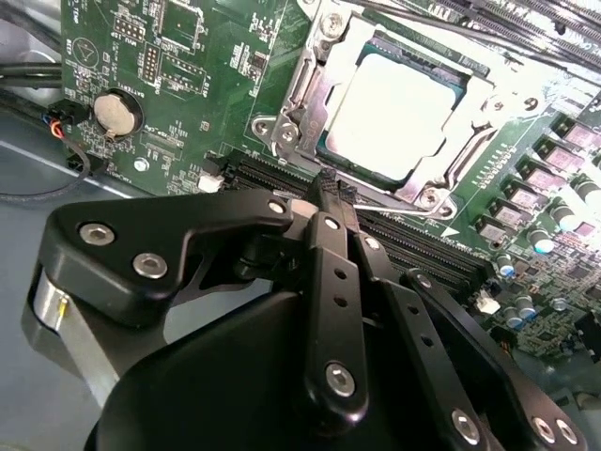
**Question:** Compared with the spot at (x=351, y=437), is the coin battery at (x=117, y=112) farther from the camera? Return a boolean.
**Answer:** True

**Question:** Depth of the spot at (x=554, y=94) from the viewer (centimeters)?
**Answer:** About 13.9 cm

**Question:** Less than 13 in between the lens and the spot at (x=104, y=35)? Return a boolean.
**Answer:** True

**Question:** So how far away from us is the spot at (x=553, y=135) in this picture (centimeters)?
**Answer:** About 14.8 cm

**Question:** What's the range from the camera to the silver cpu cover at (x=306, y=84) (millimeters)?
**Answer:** About 149 mm

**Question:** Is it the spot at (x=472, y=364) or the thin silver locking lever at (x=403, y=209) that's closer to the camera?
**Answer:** The spot at (x=472, y=364)

